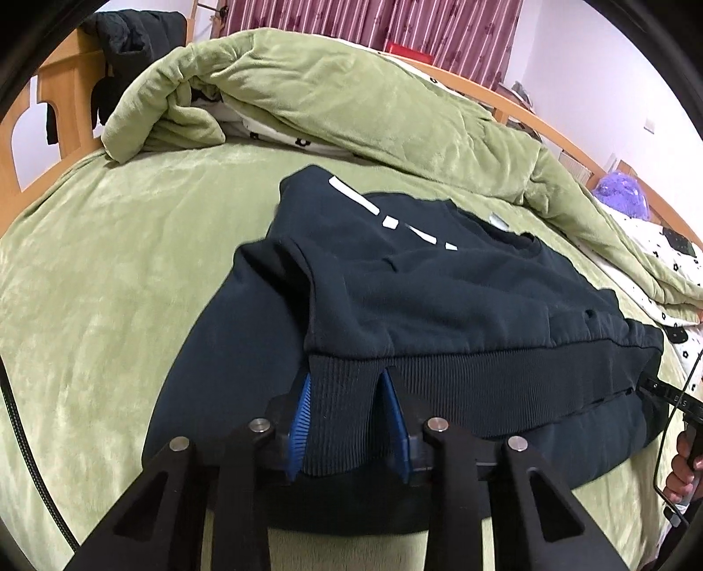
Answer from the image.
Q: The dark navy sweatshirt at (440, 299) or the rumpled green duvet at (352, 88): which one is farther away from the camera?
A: The rumpled green duvet is deeper.
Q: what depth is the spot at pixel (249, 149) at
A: The depth is 15.5 inches.
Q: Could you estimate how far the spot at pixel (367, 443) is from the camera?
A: The camera is 4.3 inches from the spot at pixel (367, 443).
